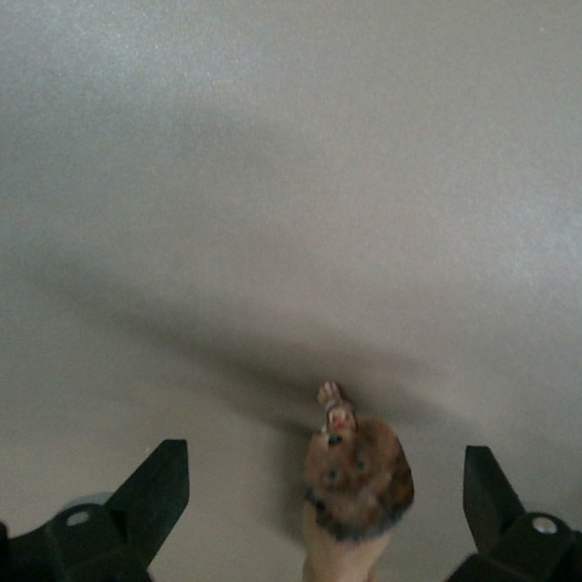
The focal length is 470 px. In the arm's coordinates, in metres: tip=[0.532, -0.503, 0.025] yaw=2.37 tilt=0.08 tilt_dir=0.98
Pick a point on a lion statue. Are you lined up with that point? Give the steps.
Lion statue: at (357, 475)
Where the gripper would land: (327, 473)
Error right in the picture ~ 0.010 m
Error up in the picture ~ 0.018 m
Picture right, in the arm's axes = (cos(yaw), sin(yaw)) = (cos(2.37), sin(2.37)) = (-0.717, 0.697)
Picture up, in the arm's axes = (-sin(yaw), cos(yaw)) = (-0.697, -0.717)
Move = error right * picture right + error up * picture up = 0.010 * (-0.717, 0.697) + 0.018 * (-0.697, -0.717) = (-0.020, -0.006) m
Target = tip + move = (0.532, -0.503) + (-0.020, -0.006) = (0.512, -0.509) m
Length of the move = sqrt((-0.020)**2 + (-0.006)**2) = 0.021 m
Lined up (within 0.02 m)? 0.021 >= 0.02, so no
